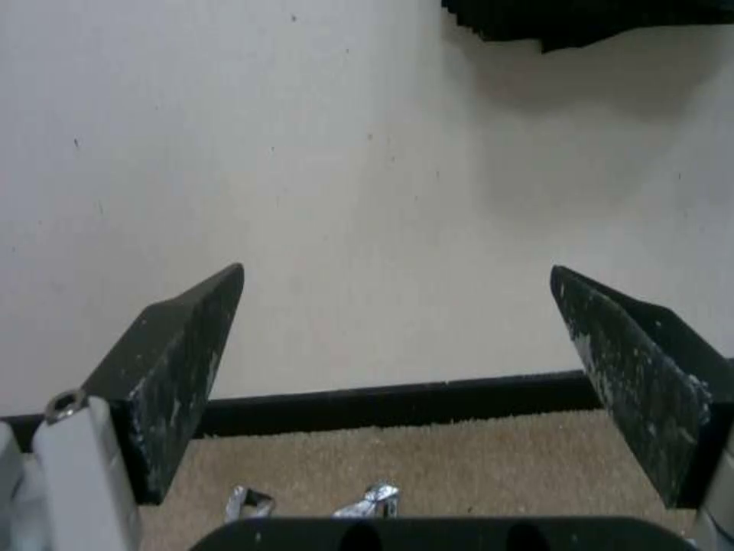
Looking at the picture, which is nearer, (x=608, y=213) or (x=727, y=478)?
(x=727, y=478)

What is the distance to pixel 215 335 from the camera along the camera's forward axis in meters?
0.11

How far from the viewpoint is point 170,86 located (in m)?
0.43

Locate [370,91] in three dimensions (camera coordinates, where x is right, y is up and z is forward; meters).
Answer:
(0.006, 0.163, 0.433)

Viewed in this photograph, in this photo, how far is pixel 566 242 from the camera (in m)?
0.50

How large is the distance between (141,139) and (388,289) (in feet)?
1.14

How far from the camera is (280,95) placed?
436 mm

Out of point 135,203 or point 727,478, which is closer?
point 727,478

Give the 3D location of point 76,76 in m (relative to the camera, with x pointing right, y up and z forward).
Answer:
(-0.338, 0.176, 0.430)

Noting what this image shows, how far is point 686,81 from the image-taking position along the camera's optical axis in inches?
16.72

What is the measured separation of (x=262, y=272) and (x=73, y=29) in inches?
11.57

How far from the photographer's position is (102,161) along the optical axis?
0.47 metres

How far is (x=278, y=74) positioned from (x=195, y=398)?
39.1cm

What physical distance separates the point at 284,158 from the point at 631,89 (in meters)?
0.42

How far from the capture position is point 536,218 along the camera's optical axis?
1.604 ft

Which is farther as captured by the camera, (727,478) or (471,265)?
(471,265)

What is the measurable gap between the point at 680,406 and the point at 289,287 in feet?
1.61

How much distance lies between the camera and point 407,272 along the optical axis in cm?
52.2

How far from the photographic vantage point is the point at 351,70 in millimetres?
425

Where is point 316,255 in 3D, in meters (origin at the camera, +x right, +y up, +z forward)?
(-0.068, 0.023, 0.515)

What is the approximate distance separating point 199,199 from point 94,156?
0.13 metres
